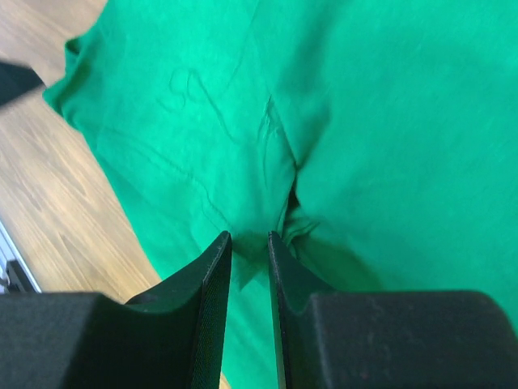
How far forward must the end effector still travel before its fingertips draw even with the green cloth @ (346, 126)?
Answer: 22 millimeters
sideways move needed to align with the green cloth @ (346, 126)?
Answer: 40 millimeters to the right
